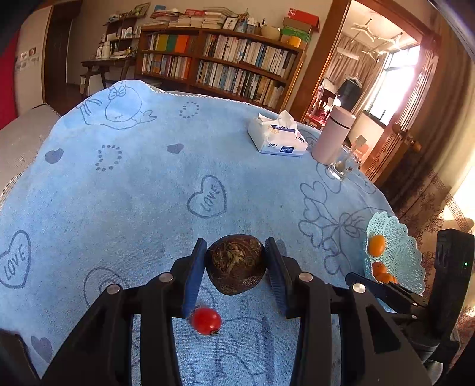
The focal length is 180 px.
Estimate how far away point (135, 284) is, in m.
0.156
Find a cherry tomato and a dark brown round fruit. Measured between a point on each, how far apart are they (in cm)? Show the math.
Cherry tomato: at (207, 322), depth ≈ 13.9 cm
Dark brown round fruit: at (234, 260), depth ≈ 10.5 cm
Gap in the image plane ≈ 8.3 cm
Depth gap = 13.9 - 10.5 = 3.4 cm
Straight-line distance = √(gap in the image plane² + depth gap²) = √(8.3² + 3.4²) = 9.0 cm
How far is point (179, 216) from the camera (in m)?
0.231
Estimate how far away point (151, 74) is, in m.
1.420
